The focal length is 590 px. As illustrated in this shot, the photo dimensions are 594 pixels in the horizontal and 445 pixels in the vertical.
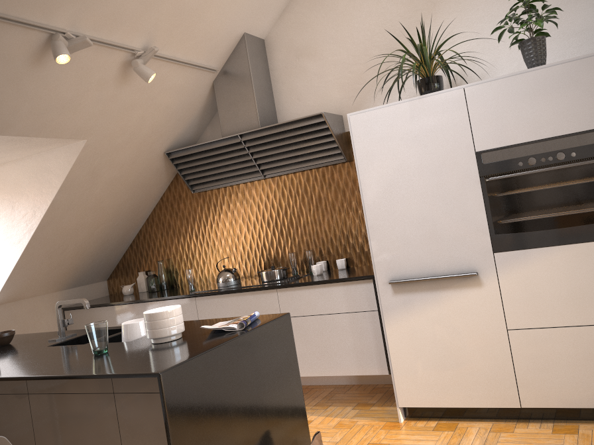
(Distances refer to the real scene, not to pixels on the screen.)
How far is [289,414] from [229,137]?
2.49 metres

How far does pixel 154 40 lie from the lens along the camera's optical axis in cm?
396

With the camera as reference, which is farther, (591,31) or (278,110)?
(278,110)

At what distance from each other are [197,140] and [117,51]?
1.56 meters

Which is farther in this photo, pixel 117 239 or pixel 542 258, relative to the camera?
pixel 117 239

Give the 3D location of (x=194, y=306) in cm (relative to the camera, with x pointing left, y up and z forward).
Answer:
(81, -66, 471)

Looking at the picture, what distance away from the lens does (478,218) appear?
3.44 meters

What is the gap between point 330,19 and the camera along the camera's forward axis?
4600 millimetres

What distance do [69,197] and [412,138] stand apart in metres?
2.66

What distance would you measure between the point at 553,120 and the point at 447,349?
4.84 ft

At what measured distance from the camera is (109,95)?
159 inches

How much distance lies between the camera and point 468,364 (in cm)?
355

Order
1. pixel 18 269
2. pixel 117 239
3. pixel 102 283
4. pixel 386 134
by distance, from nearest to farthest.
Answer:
pixel 386 134
pixel 18 269
pixel 117 239
pixel 102 283

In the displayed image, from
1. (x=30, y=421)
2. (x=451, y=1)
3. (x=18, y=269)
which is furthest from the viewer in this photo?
(x=18, y=269)

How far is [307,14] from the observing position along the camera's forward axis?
469 cm

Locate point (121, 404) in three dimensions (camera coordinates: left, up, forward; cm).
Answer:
(81, -84, 274)

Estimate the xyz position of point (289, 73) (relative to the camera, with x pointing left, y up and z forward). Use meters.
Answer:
(0.06, 1.24, 4.81)

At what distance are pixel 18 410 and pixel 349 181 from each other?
2744 millimetres

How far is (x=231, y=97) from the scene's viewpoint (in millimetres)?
4733

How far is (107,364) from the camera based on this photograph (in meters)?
2.48

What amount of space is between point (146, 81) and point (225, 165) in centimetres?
142

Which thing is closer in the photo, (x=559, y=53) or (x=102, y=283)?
(x=559, y=53)

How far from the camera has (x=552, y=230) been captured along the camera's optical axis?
10.7ft
